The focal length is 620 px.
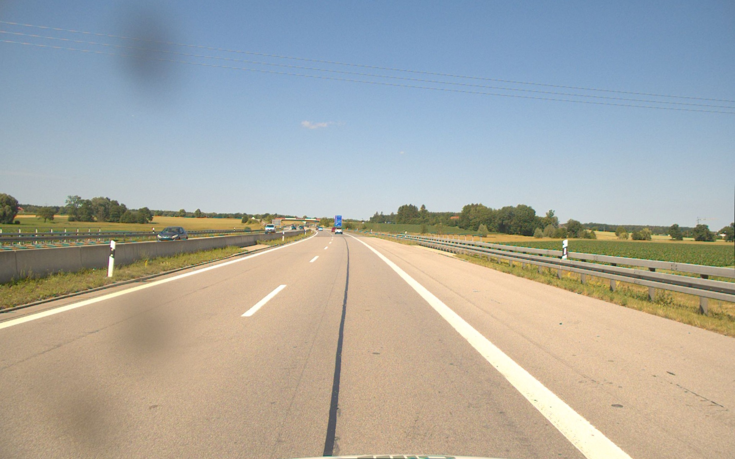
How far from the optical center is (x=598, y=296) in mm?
14475

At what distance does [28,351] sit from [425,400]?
17.1 ft

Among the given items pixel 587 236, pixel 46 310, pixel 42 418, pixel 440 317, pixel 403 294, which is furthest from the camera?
pixel 587 236

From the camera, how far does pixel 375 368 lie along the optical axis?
6710 millimetres

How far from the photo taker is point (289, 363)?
7013 mm

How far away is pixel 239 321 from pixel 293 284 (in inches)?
274

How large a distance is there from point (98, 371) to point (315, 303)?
6.33 metres

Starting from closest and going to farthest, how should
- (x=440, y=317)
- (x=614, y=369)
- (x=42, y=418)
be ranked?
(x=42, y=418), (x=614, y=369), (x=440, y=317)

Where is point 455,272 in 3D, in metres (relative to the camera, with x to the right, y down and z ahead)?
(2.91, 1.58, 21.96)

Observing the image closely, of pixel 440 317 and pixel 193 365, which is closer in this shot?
pixel 193 365

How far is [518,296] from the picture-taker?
14.3 meters

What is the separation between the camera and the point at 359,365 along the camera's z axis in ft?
22.8

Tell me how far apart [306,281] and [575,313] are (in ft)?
28.6

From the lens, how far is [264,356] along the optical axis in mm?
7414

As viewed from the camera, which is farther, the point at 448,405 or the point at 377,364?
the point at 377,364

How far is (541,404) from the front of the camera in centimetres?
544

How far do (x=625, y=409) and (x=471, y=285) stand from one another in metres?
11.5

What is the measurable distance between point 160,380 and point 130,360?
122 centimetres

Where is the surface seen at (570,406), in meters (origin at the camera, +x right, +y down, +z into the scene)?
(1.73, 1.51, 5.42)

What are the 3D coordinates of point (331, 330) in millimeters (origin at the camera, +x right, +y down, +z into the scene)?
(-636, 1515, 9378)

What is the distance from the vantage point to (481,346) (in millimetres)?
8348

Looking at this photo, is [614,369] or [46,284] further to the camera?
[46,284]

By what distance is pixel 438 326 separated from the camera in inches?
387
